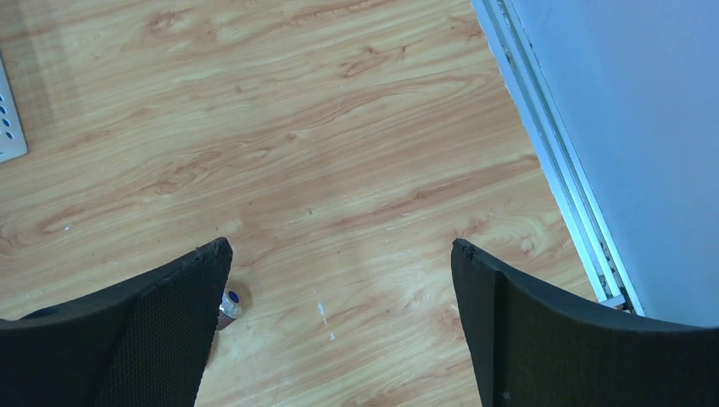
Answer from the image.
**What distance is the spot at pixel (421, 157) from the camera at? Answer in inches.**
16.4 in or so.

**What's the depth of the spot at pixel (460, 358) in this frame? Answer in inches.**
15.3 in.

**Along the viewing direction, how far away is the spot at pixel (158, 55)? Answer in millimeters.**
Its depth is about 422 mm.

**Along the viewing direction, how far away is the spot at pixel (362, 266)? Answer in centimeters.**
Close to 39.8 cm.

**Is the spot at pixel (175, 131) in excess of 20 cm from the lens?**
yes

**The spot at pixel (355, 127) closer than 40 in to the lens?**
yes

